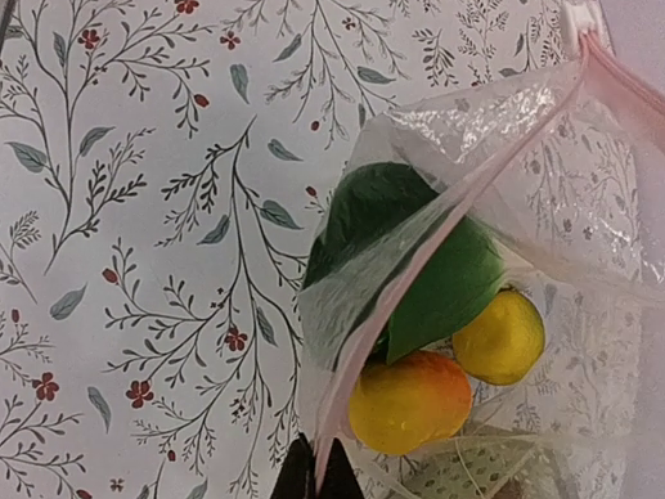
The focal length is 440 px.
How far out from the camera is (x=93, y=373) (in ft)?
0.792

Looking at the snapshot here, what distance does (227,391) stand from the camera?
0.902ft

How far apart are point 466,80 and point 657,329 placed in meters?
0.416

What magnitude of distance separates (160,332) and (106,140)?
13.0cm

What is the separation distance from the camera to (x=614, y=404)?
0.452 m

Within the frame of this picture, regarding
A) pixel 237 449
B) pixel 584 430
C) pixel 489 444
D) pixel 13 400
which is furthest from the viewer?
pixel 584 430

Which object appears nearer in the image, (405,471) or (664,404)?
(405,471)

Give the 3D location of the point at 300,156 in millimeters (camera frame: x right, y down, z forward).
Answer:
(-23, -66, 306)

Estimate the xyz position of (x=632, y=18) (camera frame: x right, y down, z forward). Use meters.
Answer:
(0.442, -0.327, 0.473)

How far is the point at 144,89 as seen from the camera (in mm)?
264

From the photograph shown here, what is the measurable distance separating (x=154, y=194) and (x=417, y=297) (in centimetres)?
17.5

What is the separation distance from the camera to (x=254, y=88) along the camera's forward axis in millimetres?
295

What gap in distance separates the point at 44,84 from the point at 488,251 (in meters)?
0.295

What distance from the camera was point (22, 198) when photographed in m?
0.229

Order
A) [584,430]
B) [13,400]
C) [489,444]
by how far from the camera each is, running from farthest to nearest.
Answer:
[584,430] → [489,444] → [13,400]

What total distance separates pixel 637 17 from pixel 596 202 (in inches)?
11.97

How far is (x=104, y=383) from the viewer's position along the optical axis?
244 millimetres

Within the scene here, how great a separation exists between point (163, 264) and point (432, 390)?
179mm

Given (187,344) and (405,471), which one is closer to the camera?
(187,344)

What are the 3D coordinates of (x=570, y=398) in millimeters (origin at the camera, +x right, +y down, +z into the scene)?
(261, 164, 414)

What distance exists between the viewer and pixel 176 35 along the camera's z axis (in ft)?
0.898

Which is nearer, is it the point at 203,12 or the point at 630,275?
the point at 203,12

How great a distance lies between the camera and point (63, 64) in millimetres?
241
